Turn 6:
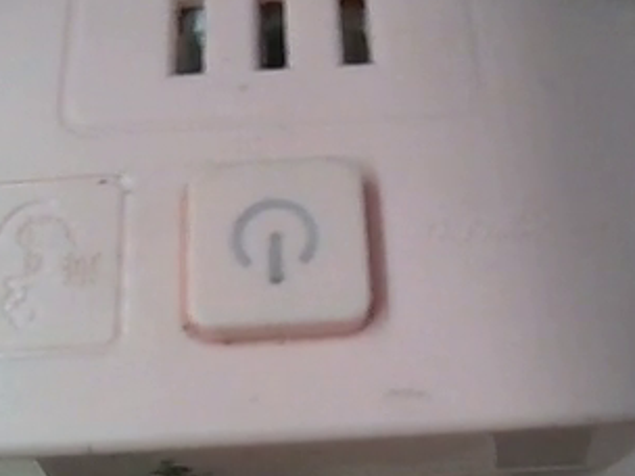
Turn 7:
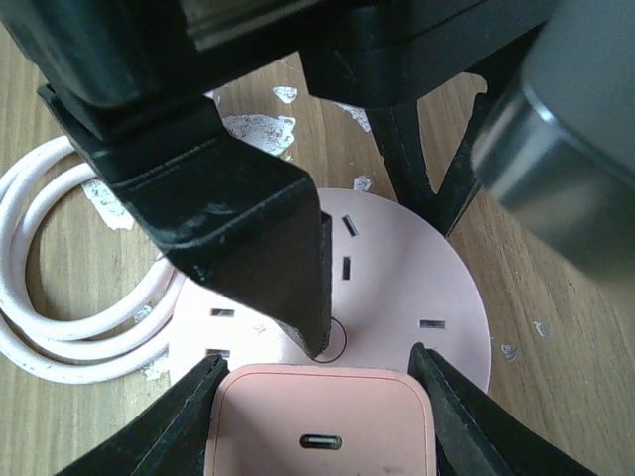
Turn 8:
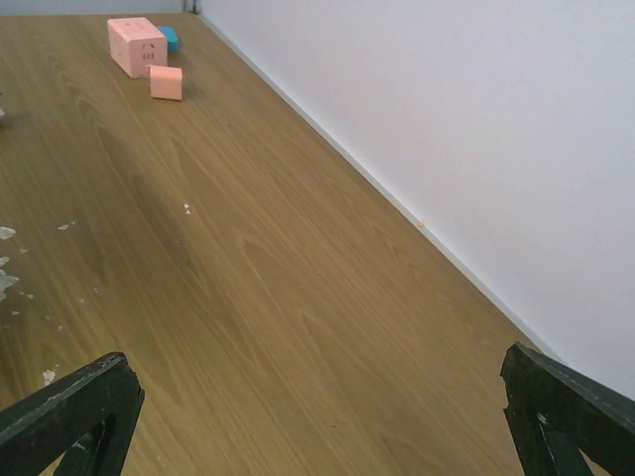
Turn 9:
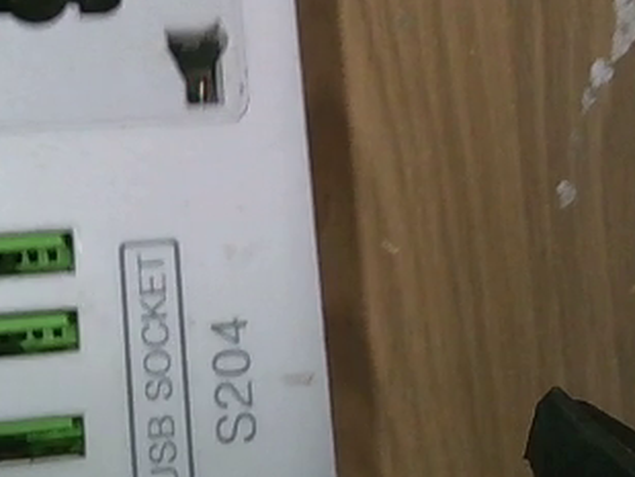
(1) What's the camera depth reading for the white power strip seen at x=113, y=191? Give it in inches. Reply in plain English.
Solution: 4 inches from the camera.
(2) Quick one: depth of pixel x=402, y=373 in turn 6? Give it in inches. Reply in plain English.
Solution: 2 inches, roughly.
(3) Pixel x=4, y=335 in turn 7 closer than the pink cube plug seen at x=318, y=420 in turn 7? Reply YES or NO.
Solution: NO
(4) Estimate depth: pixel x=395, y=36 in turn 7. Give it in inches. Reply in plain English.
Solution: Roughly 2 inches.
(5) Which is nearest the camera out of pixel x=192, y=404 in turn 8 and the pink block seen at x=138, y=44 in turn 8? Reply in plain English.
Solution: That's pixel x=192, y=404 in turn 8.
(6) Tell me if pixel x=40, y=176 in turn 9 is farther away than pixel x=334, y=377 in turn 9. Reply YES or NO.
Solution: NO
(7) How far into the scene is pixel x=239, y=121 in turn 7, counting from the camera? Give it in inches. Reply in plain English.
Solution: Around 7 inches.
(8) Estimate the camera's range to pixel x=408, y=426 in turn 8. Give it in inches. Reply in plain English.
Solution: About 14 inches from the camera.
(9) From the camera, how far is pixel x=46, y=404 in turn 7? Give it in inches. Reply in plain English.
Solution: 6 inches or so.
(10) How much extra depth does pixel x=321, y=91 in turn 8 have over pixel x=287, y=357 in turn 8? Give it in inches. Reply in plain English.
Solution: Roughly 10 inches.
